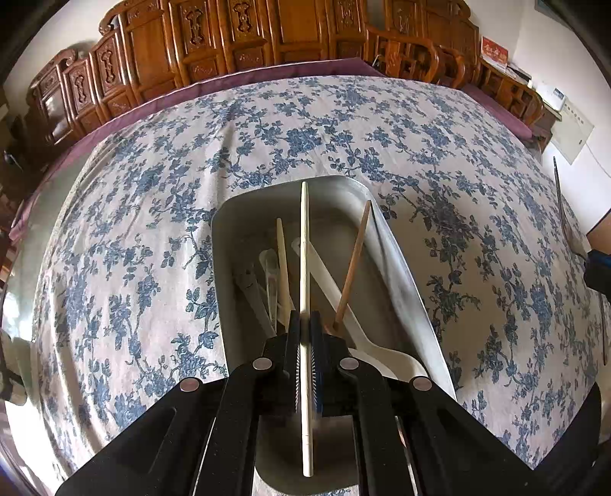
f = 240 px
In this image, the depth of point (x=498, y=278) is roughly 188 millimetres.
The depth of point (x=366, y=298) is 184 millimetres.
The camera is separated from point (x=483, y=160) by 283 millimetres.
